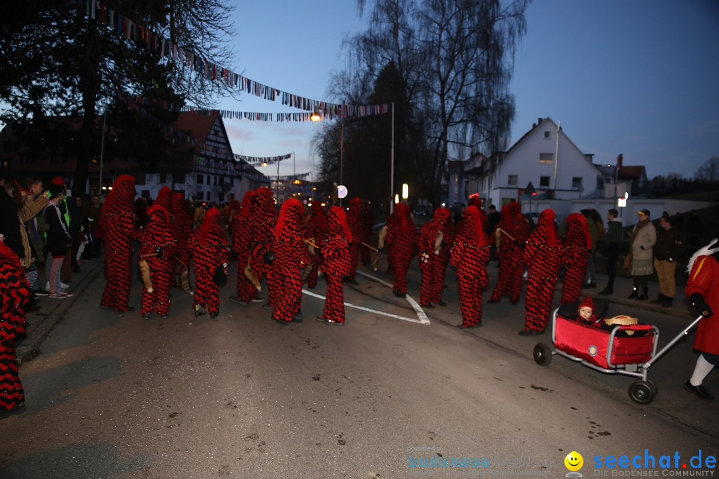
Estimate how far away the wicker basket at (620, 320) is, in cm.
533.2
